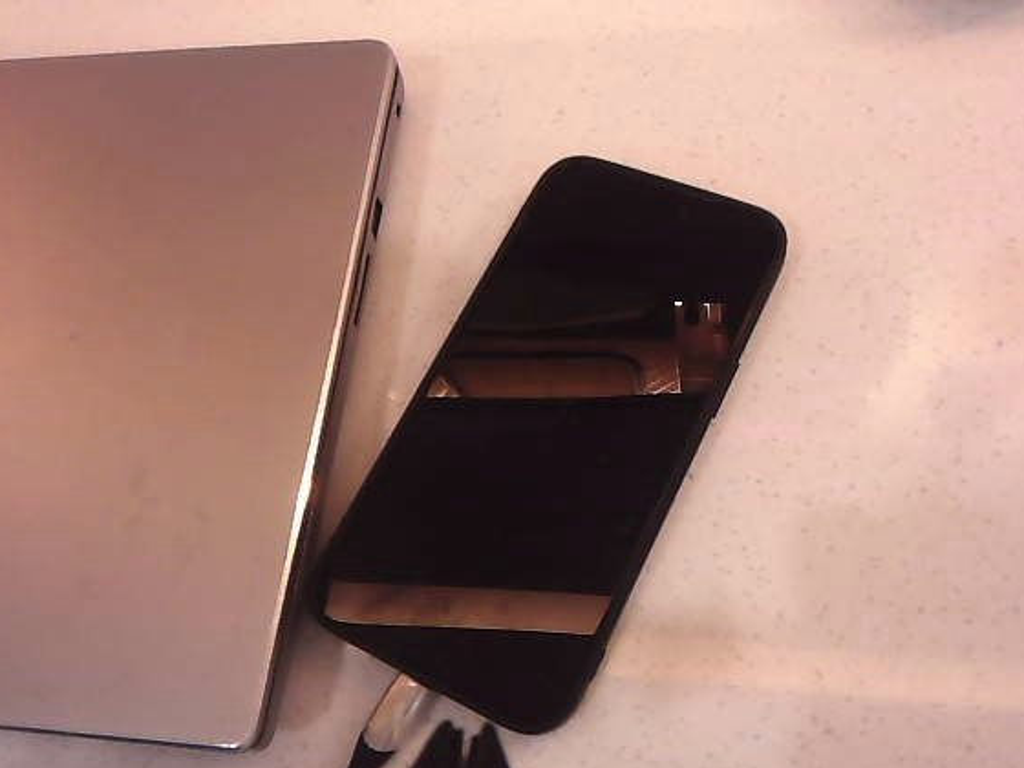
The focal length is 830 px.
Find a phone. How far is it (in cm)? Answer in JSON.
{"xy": [556, 439], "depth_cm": 23.3}
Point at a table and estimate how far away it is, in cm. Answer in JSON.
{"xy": [938, 551], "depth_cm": 21.6}
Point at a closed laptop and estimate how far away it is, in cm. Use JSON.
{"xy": [136, 364], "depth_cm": 24.6}
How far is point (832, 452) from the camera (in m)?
0.23
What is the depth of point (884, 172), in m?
0.26
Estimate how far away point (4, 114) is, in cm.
29.6
